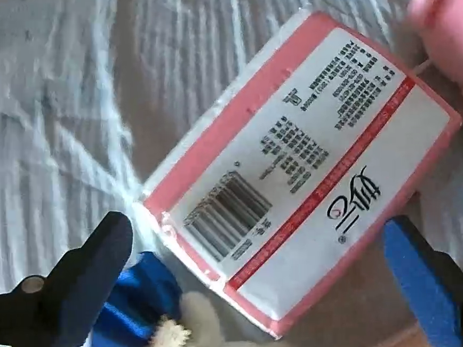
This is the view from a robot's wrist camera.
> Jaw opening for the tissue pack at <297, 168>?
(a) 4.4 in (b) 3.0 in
(b)
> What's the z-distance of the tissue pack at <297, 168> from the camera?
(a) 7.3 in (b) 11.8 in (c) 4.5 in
(c)
